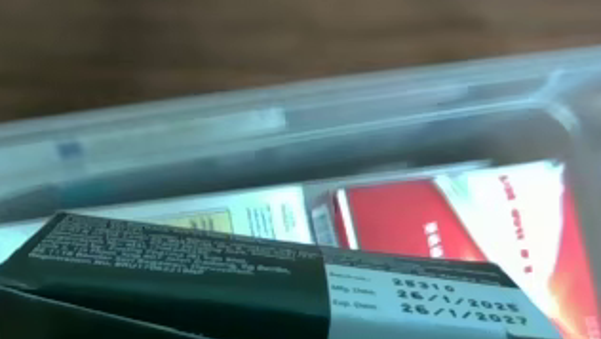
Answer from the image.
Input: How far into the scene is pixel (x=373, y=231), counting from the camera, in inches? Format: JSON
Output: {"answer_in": 7.7}
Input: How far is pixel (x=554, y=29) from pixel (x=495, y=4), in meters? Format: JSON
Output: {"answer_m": 0.034}
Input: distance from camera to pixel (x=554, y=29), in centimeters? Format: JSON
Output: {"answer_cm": 32.4}
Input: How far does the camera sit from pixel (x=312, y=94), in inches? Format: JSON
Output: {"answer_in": 8.7}
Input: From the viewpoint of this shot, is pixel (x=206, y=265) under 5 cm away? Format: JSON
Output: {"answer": false}
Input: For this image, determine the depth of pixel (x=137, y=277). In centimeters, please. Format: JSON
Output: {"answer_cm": 6.5}
